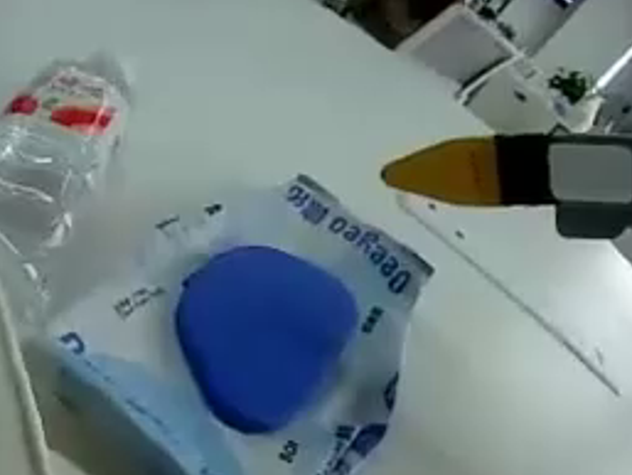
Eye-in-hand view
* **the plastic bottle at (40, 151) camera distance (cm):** 15.9
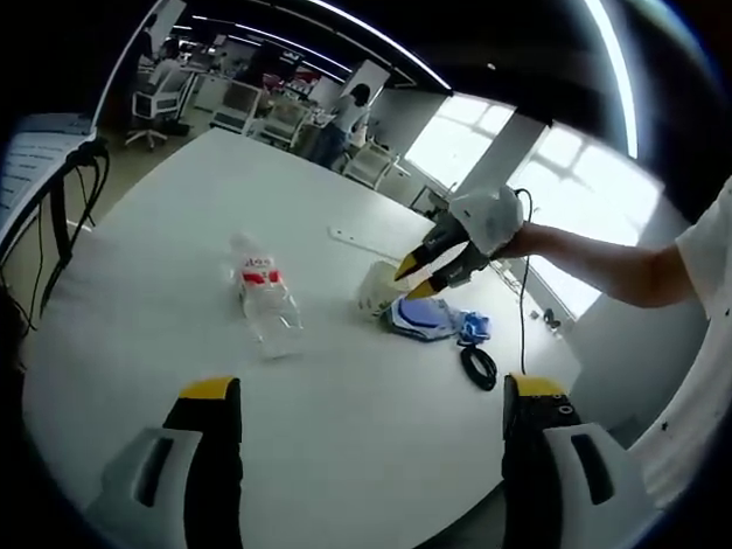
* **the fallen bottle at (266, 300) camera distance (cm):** 24.5
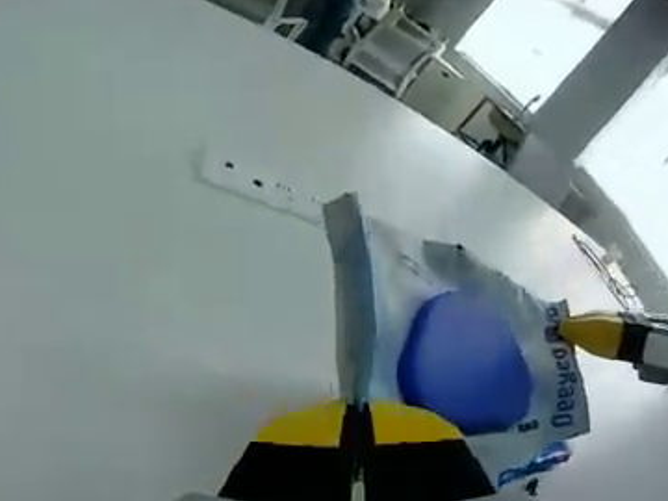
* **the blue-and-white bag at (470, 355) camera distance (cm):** 17.4
